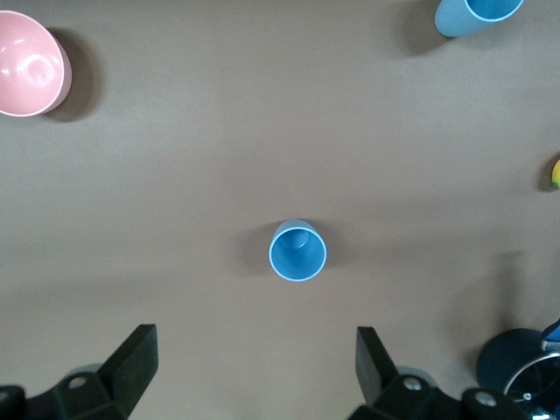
To line the gripper up with the sky-blue cup at pixel column 298, row 248, it needs to move 0.042 metres right.
The distance from the camera to the sky-blue cup at pixel column 298, row 248 is 0.560 metres.
